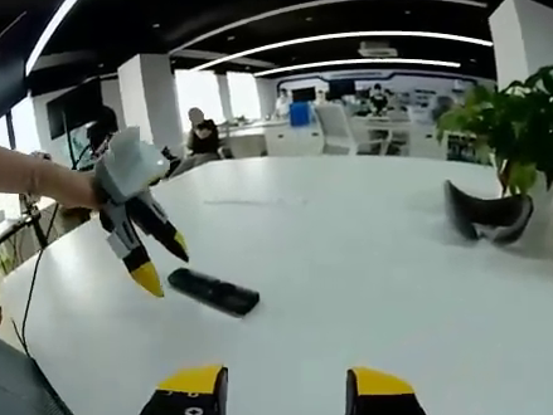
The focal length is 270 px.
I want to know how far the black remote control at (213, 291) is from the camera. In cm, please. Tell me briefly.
About 31.9 centimetres from the camera.
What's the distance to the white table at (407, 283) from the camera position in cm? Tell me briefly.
29.3 centimetres, roughly.
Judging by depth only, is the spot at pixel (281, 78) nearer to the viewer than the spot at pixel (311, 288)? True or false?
false
